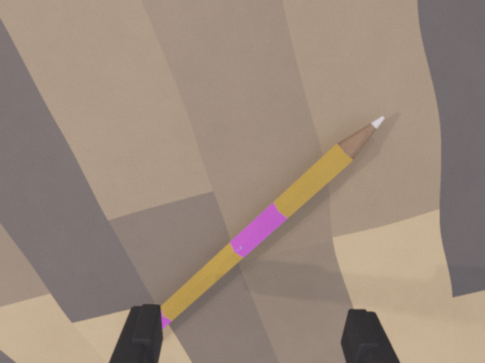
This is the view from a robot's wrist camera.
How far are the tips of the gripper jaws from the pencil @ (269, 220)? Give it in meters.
Roughly 0.037 m.

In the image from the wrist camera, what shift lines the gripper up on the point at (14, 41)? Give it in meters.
Move 0.073 m to the left and 0.092 m up to align with the point at (14, 41).

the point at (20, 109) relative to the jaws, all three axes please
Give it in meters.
Move 0.077 m to the left, 0.070 m up and 0.028 m forward.

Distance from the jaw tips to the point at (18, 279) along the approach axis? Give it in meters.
I'd say 0.029 m.

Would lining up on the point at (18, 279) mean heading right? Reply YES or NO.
NO

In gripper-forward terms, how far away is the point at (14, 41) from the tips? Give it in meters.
0.028 m more.

